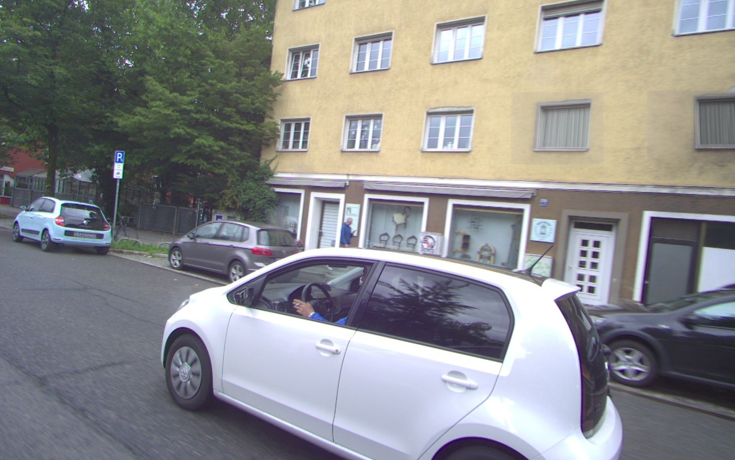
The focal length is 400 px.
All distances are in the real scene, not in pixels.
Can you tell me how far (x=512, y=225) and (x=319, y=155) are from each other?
8.29m

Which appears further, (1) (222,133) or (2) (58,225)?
(1) (222,133)

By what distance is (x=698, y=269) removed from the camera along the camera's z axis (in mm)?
10591

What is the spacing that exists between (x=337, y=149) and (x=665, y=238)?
37.5 feet

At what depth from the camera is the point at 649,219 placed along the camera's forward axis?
1111 centimetres

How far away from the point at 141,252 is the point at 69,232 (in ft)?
7.78

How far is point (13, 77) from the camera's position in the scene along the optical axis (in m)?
16.8

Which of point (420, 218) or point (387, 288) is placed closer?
point (387, 288)

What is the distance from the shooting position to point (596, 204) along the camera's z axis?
38.5 ft

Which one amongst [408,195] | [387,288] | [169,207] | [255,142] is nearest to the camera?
[387,288]

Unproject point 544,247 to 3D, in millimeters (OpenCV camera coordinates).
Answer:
(5449, 507, 12394)

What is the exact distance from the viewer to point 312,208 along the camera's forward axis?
16.9m

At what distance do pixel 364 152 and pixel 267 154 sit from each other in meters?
5.22

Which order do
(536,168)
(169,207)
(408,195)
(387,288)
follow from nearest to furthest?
1. (387,288)
2. (536,168)
3. (408,195)
4. (169,207)

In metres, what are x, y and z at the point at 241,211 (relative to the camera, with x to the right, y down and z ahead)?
(-5.75, -0.79, 18.22)

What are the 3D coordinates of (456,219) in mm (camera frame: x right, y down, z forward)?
(3203, -351, 14427)

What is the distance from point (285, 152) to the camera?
17.9 m

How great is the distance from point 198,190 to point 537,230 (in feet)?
48.4

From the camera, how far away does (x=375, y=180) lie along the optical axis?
50.8 ft

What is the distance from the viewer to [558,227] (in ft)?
40.2

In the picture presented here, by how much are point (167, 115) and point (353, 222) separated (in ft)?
26.5

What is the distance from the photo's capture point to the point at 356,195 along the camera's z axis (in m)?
15.9

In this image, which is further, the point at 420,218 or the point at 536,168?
the point at 420,218
